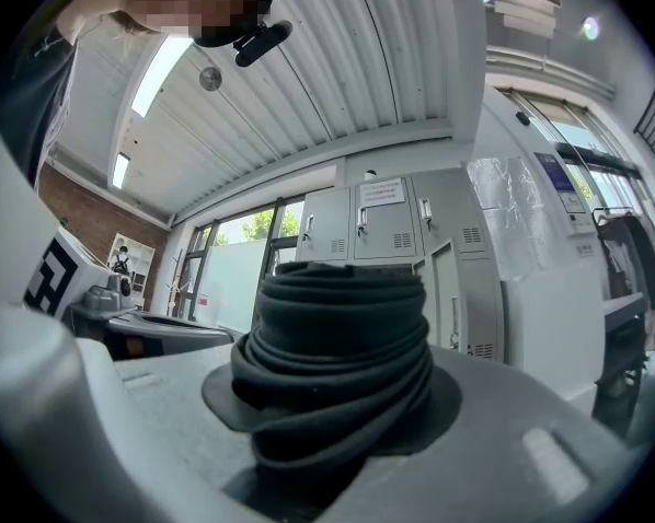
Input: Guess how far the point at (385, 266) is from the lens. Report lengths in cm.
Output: 65.8
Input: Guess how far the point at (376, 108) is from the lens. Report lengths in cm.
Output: 115.8
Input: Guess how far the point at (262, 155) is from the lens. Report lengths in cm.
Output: 181.7
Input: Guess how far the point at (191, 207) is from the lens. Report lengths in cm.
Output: 284.0
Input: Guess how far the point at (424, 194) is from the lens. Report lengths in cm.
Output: 65.3
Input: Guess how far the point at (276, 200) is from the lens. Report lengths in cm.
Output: 216.0
